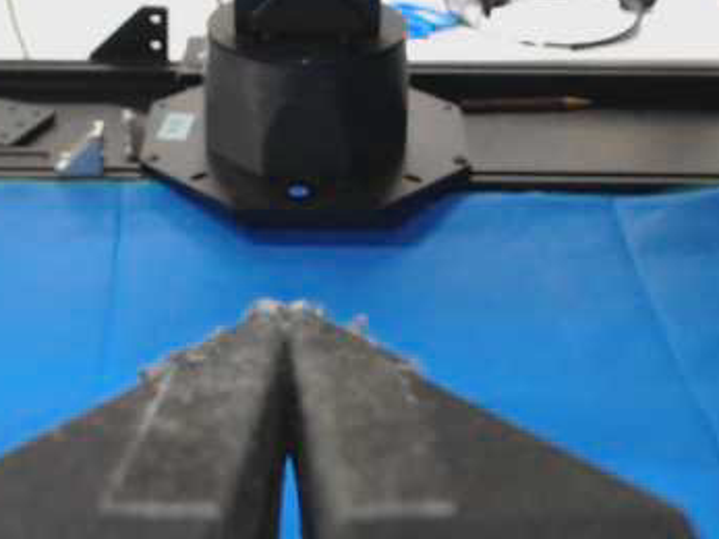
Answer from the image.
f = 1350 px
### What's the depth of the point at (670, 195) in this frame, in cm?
82.1 centimeters

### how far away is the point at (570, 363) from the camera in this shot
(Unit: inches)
26.3 inches

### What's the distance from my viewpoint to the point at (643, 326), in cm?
69.7 centimeters

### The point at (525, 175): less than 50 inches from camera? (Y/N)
Y

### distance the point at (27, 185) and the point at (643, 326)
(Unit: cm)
37.2 centimeters

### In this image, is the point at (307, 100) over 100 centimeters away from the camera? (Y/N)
N

